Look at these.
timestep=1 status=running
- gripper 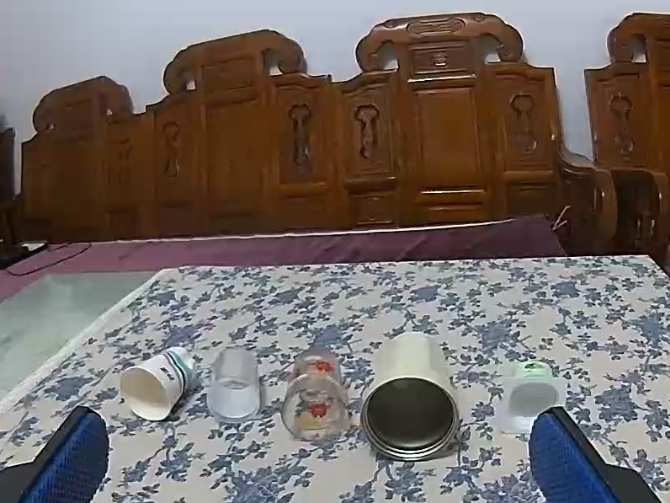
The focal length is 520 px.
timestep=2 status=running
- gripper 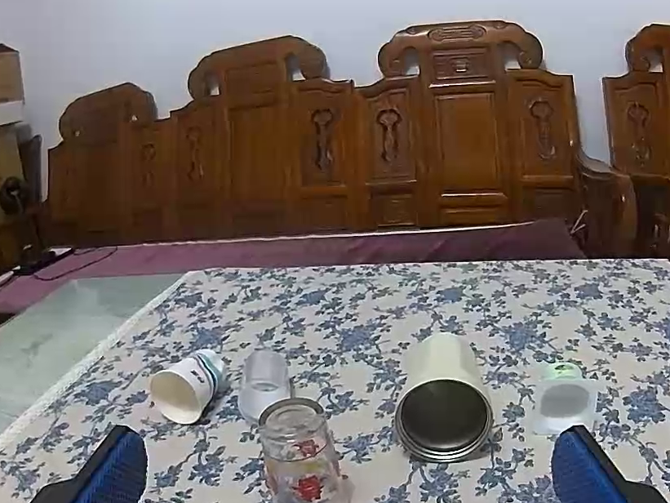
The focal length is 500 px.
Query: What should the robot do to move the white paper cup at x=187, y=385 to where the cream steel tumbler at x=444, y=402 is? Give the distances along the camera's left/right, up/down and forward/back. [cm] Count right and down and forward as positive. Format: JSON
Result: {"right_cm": 27, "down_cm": 0, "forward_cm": -7}
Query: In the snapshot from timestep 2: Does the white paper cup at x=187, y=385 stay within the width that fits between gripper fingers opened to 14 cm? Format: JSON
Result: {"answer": true}
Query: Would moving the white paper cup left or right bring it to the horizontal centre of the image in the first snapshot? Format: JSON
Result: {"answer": "right"}
